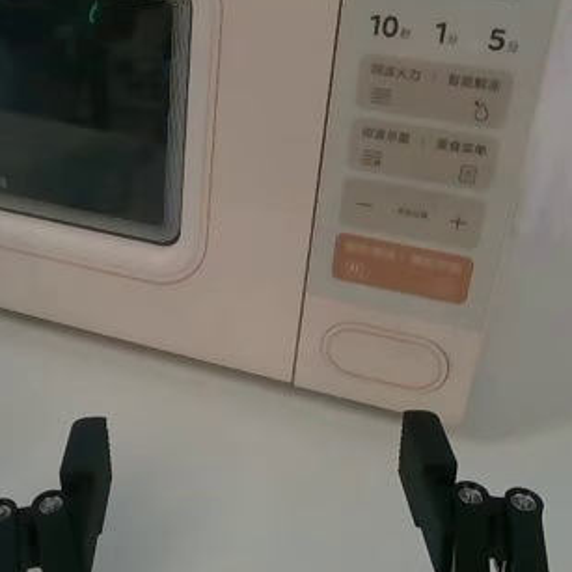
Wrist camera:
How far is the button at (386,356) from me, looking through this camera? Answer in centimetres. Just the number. 33.4
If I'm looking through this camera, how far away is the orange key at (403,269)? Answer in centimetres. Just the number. 31.7
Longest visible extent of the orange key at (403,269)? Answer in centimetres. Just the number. 5.8
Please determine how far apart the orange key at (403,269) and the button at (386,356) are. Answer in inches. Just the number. 1.8
